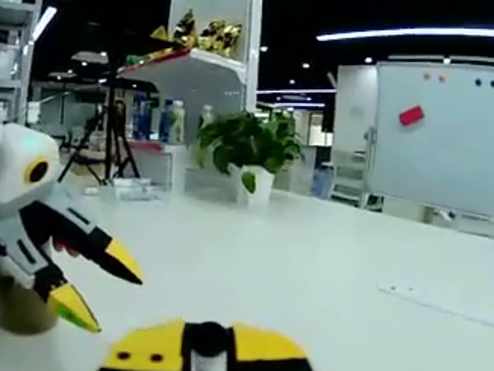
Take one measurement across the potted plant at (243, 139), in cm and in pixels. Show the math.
Actual size ≈ 25.7 cm
Opposite edges: (219, 118), (278, 170)
Size in pixels = √((278 − 219)² + (170 − 118)²) = 79 px
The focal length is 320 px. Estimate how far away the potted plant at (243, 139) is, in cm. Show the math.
Depth = focal length × actual size / size in pixels = 320 × 25.7 / 79 = 104.1 cm
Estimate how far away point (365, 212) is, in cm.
102.2
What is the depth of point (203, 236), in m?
0.697
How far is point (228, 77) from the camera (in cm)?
135.4
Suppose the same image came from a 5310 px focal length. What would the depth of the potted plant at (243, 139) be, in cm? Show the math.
Depth = focal length × actual size / size in pixels = 5310 × 25.7 / 79 = 1727.4 cm
